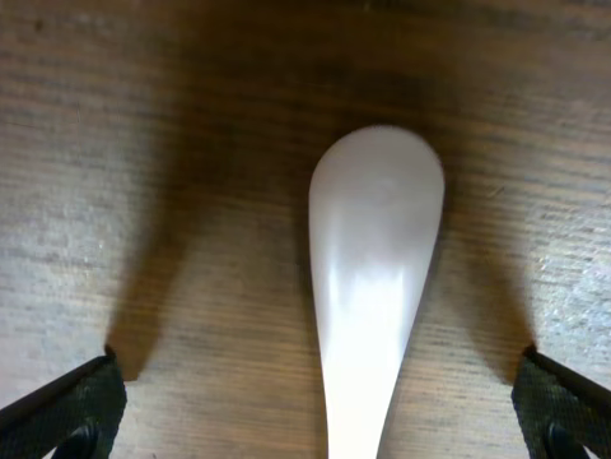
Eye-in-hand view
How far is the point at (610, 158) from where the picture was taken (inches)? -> Depth: 2.7in.
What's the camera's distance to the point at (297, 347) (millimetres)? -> 94mm, roughly.
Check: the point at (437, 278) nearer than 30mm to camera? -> no
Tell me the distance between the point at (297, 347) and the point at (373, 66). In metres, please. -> It comes to 0.061m.
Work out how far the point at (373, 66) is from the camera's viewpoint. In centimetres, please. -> 6.3cm, roughly.
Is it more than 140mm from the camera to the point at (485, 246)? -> no
